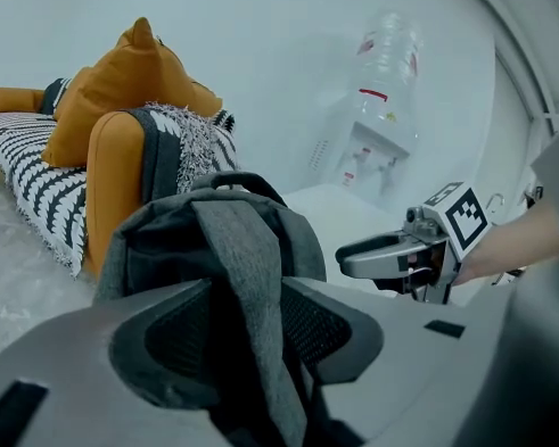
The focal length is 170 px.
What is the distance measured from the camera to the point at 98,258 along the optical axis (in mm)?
196

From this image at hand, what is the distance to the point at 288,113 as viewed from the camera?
73.8cm

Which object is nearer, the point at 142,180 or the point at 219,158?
the point at 142,180

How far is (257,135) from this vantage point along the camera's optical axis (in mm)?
782

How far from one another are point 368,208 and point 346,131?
0.816 ft

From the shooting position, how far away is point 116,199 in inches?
7.05

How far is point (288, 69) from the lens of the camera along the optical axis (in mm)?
646

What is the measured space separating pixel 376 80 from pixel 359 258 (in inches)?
26.47

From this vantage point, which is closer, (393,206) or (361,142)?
(361,142)

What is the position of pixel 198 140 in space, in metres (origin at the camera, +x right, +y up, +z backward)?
(-0.152, 0.158, -0.280)

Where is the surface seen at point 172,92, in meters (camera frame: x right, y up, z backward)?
(-0.213, 0.265, -0.247)

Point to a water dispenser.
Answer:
(372,126)

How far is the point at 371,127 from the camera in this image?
18.85 inches

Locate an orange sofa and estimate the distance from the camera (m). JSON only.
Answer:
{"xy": [111, 173], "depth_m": 0.159}

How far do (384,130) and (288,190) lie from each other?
53.5 cm

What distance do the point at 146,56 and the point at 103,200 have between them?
249 mm

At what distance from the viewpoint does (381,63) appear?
1.433ft

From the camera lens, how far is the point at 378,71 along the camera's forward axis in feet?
1.493

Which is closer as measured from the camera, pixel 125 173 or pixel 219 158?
pixel 125 173
